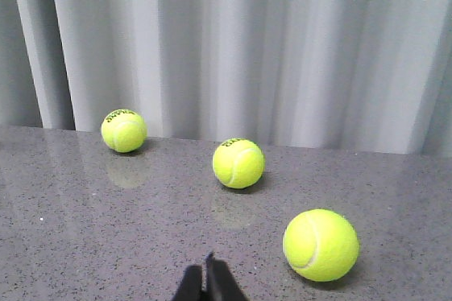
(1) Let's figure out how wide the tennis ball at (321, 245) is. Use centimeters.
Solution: The estimated width of the tennis ball at (321, 245) is 6.6cm.
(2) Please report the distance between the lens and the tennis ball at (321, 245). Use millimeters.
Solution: The tennis ball at (321, 245) lies at roughly 342mm from the camera.
